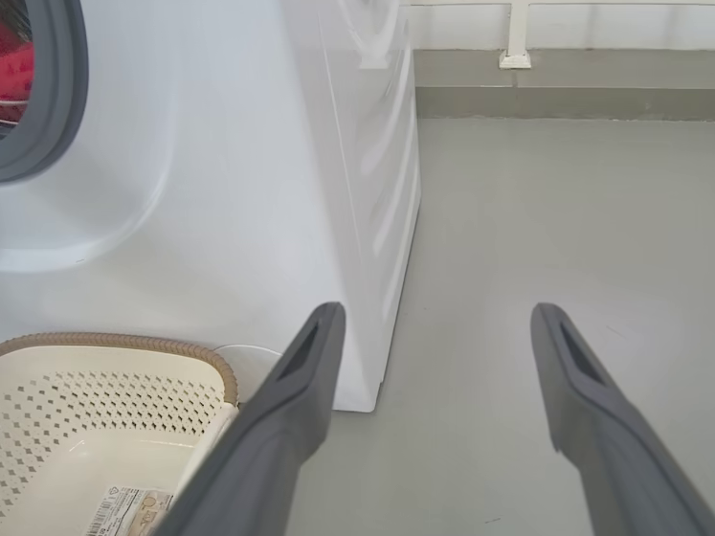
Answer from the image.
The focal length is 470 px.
Q1. Checking: how far is the surface at column 583, row 287 from the surface at column 434, row 400?
A1. 27.8 cm.

Q2. Does the surface at column 487, row 235 appear closer to the camera than the surface at column 583, row 287 in this picture?
A2. No.

Q3. Estimate the true distance between the surface at column 373, row 32 and the surface at column 487, row 235.
A3. 39.7 cm.

Q4. Please determine how far apart the surface at column 86, row 335 and the surface at column 434, row 192 are.
A4. 57.8 cm.

